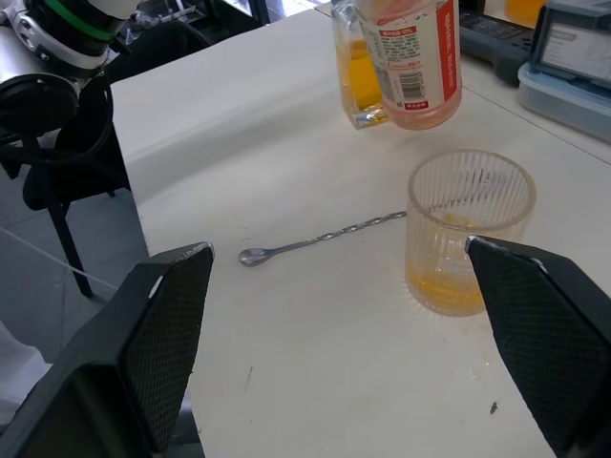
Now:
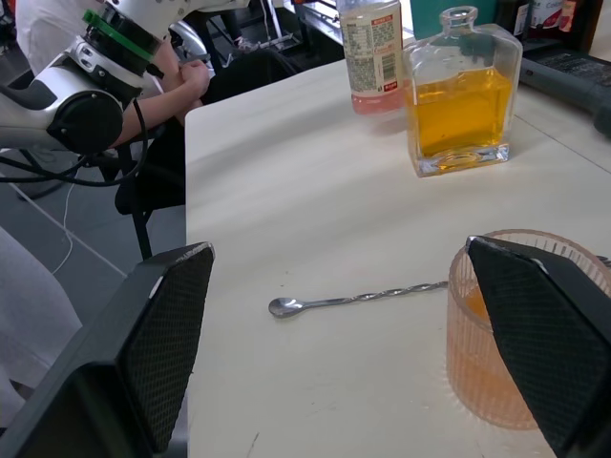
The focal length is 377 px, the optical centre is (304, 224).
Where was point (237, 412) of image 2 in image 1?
[227, 352]
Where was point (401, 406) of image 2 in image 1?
[374, 318]
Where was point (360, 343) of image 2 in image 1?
[329, 275]
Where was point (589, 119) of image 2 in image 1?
[490, 69]
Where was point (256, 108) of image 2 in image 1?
[183, 77]
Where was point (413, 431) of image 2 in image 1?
[387, 335]
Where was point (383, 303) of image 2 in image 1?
[343, 239]
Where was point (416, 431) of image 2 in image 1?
[390, 334]
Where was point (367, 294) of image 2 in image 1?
[327, 234]
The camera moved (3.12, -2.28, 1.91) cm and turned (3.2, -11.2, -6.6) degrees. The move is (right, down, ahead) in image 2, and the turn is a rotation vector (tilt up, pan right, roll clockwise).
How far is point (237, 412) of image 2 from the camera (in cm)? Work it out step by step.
Same point in image 1: (227, 352)
Lens distortion: small
With the camera's turn undone = (227, 352) rotated by (-3.2, 11.2, 6.6) degrees = (286, 367)
Disparity in x = 286 - 237 = 49 px
Pixels from centre = 286 - 304 = -18 px
Depth = (focal length × move right - pixels from centre × move ahead) / disparity = (377 × 3.12 - (-18) × 1.91) / 49 = (1176.24 - (-34.38)) / 49 = 1210.62 / 49 = 24.7 cm
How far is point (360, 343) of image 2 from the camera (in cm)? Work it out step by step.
Same point in image 1: (329, 275)
Lens distortion: small
With the camera's turn undone = (329, 275) rotated by (-3.2, 11.2, 6.6) degrees = (398, 306)
Disparity in x = 398 - 360 = 38 px
Pixels from centre = 398 - 304 = 94 px
Depth = (focal length × move right - pixels from centre × move ahead) / disparity = (377 × 3.12 - 94 × 1.91) / 38 = (1176.24 - 179.54) / 38 = 996.7 / 38 = 26.2 cm
